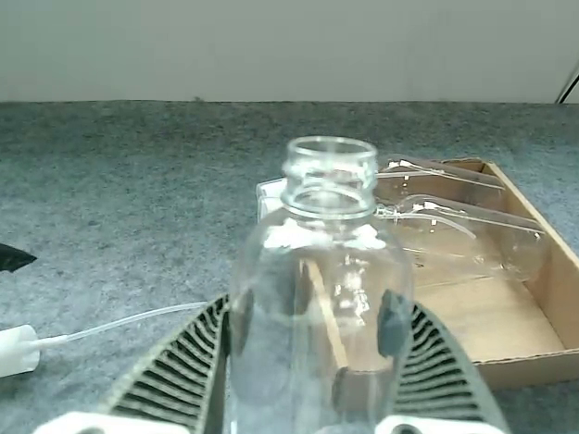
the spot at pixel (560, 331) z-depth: 0.243 m
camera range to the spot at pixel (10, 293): 0.261 m
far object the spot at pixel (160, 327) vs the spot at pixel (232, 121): The spot at pixel (232, 121)
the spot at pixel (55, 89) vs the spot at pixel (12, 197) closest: The spot at pixel (12, 197)
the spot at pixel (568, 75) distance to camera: 0.467 m
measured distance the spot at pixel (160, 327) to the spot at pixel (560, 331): 0.235 m
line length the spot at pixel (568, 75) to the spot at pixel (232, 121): 0.382 m
